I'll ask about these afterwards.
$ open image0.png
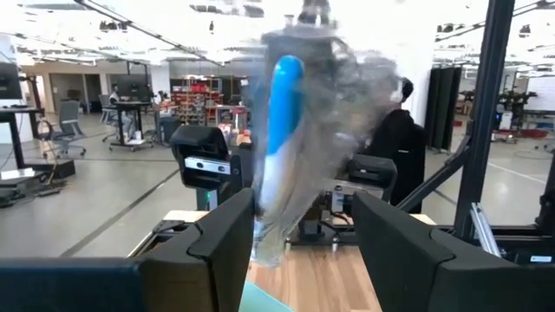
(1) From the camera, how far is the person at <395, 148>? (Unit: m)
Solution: about 1.58 m
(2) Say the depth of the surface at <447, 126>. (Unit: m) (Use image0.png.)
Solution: about 4.91 m
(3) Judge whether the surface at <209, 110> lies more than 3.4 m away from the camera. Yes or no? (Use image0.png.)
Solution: yes
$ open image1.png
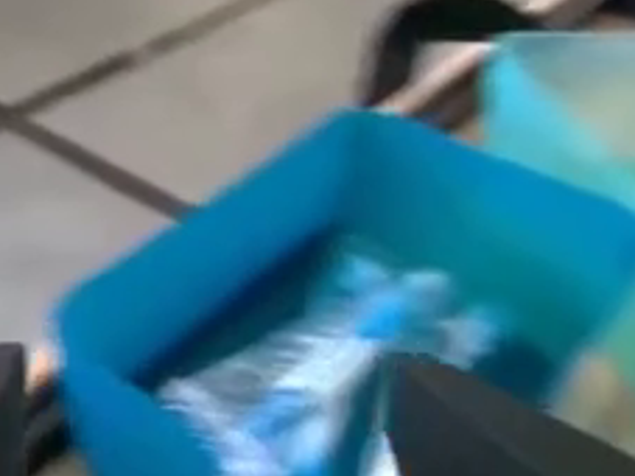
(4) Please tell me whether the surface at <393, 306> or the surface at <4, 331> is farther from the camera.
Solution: the surface at <4, 331>
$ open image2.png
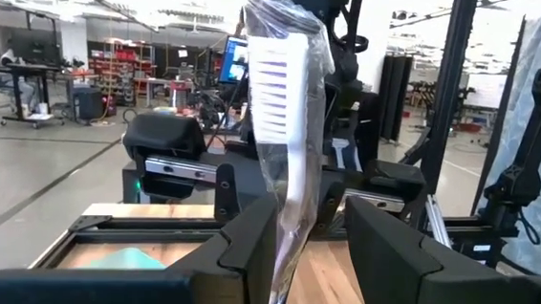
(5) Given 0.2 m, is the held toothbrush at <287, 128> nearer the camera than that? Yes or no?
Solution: yes
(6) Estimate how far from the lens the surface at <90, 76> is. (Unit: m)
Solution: about 5.25 m
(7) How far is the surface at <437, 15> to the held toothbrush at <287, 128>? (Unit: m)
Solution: about 5.77 m
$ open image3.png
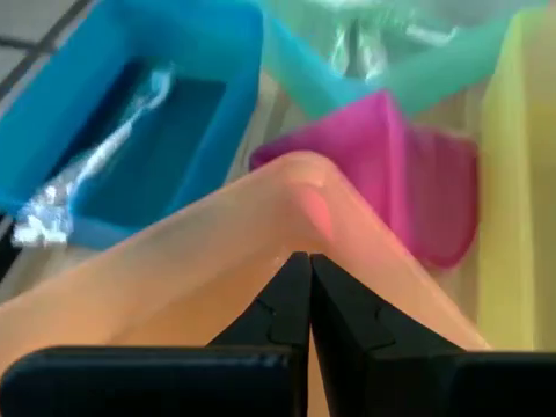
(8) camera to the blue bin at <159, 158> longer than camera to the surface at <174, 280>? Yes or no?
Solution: yes
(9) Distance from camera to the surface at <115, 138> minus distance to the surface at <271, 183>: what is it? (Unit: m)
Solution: about 0.03 m
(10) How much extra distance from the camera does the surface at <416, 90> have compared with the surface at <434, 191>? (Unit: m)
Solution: about 0.04 m
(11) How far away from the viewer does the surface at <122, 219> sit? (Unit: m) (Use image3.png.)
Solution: about 0.24 m
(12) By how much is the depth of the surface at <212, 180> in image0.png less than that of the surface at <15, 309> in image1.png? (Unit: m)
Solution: 1.29 m
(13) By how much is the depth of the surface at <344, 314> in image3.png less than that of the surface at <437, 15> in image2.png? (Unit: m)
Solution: 4.72 m
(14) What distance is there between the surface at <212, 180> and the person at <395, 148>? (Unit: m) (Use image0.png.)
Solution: about 1.50 m
